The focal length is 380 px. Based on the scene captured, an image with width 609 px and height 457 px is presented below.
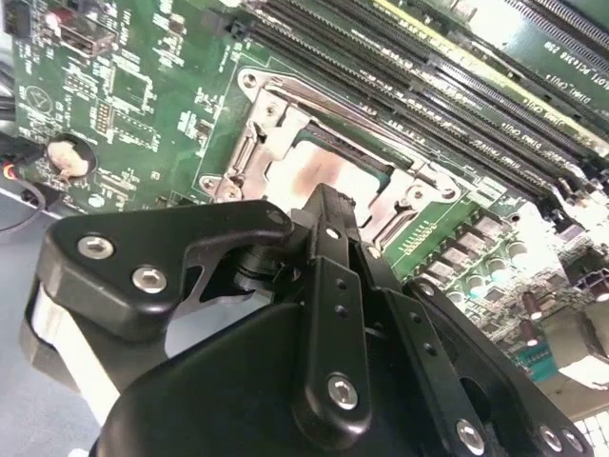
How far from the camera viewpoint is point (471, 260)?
18.2 cm

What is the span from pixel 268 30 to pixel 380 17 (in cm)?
3.8

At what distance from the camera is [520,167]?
14.8cm

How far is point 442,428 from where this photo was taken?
0.065 metres

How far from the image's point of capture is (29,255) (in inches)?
7.38

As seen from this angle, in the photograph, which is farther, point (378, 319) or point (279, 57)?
point (279, 57)

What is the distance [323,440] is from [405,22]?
0.125m

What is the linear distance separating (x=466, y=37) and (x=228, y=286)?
11.2 centimetres

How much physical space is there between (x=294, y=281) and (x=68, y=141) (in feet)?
0.456

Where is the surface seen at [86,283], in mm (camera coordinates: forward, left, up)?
(67, 39, -10)

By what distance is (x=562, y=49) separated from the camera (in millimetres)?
122

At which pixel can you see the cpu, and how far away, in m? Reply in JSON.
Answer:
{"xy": [319, 171], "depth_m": 0.159}

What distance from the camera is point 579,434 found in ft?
0.274

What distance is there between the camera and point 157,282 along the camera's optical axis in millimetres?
73

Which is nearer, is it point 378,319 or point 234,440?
point 234,440

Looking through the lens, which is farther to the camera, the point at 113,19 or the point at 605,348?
the point at 605,348

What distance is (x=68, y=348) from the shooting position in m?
0.071

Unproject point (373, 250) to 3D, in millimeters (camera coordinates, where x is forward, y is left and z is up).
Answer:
(131, -24, -9)
